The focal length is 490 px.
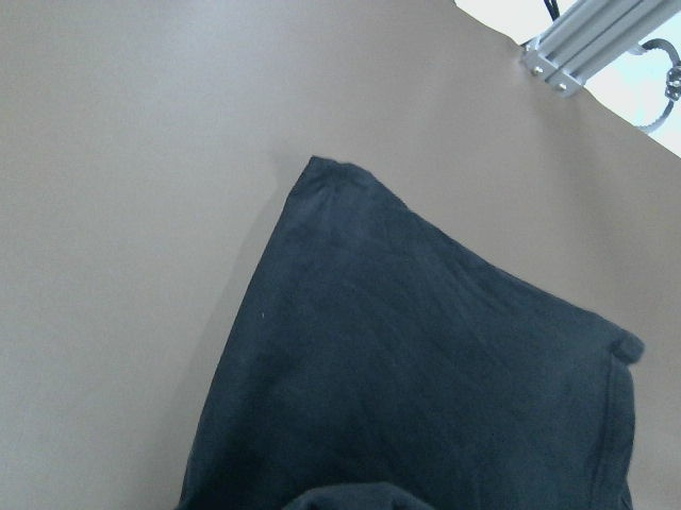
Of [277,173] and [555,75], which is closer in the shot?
[277,173]

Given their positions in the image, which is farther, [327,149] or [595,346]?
[595,346]

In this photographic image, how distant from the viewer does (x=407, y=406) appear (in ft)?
1.137

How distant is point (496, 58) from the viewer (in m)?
0.513

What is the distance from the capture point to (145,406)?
0.965ft

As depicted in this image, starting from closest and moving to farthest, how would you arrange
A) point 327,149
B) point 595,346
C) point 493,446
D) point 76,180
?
point 76,180, point 493,446, point 327,149, point 595,346

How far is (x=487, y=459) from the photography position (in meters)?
0.362

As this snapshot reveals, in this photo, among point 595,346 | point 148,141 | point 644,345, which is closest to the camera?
point 148,141

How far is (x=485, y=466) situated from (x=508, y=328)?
0.111 metres

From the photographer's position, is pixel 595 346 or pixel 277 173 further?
pixel 595 346

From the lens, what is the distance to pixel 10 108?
0.307 meters

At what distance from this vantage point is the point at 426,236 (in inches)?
15.97

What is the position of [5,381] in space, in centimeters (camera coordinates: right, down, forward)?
(-18.2, 6.8, 26.8)

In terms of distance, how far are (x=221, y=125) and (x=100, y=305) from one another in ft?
0.508

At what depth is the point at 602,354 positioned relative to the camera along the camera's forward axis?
1.479ft

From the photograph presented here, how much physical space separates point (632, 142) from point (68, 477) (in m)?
0.640

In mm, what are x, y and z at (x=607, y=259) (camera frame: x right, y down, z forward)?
(274, 2, 510)

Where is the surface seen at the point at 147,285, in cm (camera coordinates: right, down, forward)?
(-12.2, 1.7, 31.2)

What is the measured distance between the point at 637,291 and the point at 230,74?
1.495 feet

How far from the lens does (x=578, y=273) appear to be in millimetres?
486

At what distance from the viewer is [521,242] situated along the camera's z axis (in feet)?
1.517

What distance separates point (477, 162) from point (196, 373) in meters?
0.314

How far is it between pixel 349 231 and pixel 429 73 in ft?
0.661
